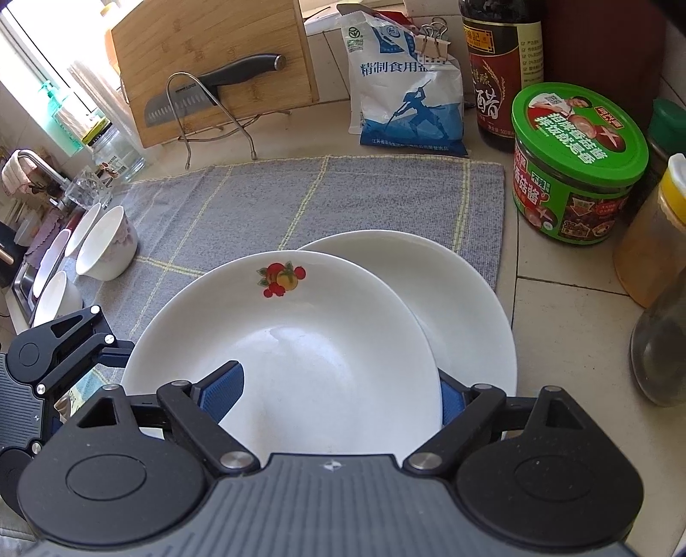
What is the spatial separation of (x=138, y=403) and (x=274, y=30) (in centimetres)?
36.1

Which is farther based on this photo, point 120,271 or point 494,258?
point 120,271

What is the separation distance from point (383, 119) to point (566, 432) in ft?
0.958

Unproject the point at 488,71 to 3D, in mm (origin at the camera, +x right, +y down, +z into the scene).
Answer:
(125, -177, 185)

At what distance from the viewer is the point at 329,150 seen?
0.333m

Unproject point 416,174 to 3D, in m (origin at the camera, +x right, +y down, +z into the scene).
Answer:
(0.076, -0.108, 0.269)

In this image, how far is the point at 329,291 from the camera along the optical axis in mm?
158

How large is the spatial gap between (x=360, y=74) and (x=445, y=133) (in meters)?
0.108

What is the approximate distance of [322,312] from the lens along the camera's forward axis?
0.528 feet

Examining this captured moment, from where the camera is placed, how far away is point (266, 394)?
15.7cm

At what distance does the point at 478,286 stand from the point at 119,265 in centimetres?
41.1

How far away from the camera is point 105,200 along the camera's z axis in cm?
53.8

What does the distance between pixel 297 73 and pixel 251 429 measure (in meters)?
0.333

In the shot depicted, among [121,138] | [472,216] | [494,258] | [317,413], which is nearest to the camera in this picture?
[317,413]

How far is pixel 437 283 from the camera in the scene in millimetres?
167

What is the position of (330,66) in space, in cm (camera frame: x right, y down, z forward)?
(-0.2, -30.0, 34.5)

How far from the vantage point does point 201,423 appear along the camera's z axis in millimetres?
69

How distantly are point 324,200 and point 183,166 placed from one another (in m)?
0.324

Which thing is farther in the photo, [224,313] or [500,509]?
[224,313]

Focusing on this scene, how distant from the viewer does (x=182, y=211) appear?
384 millimetres

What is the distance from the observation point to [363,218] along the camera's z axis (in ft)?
0.867

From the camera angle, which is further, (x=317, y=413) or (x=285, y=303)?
(x=285, y=303)

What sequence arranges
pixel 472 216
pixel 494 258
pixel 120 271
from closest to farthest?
pixel 494 258, pixel 472 216, pixel 120 271
